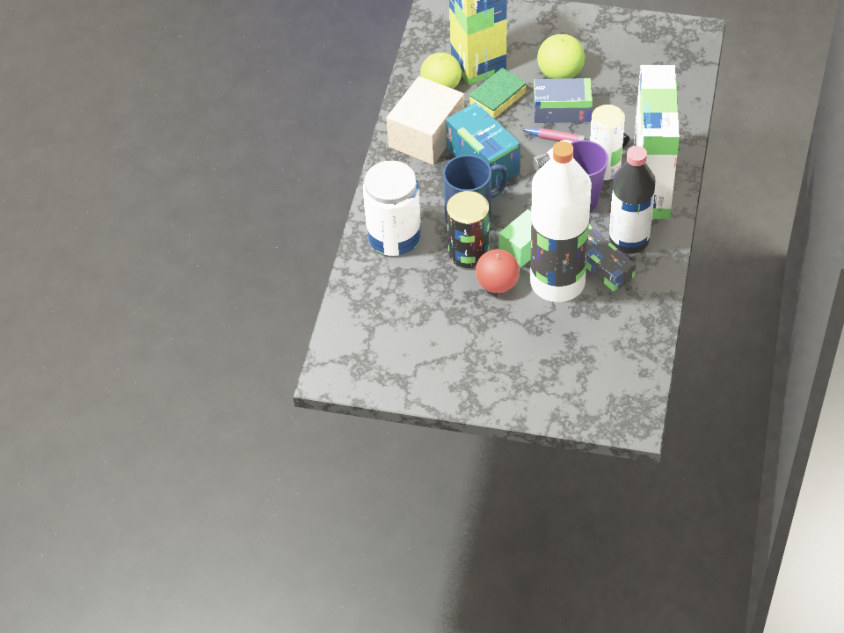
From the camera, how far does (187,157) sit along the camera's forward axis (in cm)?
386.2

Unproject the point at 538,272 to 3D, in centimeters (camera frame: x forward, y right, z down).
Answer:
(273.5, 18.2, -6.8)

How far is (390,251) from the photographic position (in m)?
2.825

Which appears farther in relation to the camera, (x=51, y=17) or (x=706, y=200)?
(x=51, y=17)

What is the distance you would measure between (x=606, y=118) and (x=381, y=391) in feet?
1.908

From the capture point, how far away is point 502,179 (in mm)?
2859

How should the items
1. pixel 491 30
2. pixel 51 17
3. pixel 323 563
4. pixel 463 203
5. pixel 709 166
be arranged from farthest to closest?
1. pixel 51 17
2. pixel 709 166
3. pixel 323 563
4. pixel 491 30
5. pixel 463 203

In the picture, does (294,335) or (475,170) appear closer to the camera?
(475,170)

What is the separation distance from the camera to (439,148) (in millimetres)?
2946

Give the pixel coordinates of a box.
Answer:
(423, 120)

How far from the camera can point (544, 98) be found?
9.726ft

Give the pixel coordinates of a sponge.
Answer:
(498, 92)

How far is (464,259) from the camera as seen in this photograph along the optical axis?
279.6 centimetres

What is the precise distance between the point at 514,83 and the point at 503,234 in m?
0.357

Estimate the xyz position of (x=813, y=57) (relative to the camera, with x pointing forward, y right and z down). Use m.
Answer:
(3.974, 0.889, -0.588)

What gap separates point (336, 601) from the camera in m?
3.194

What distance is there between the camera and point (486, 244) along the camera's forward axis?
9.153 ft

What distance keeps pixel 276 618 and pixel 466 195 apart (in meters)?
0.916

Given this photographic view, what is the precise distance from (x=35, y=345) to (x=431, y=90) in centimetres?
110.2
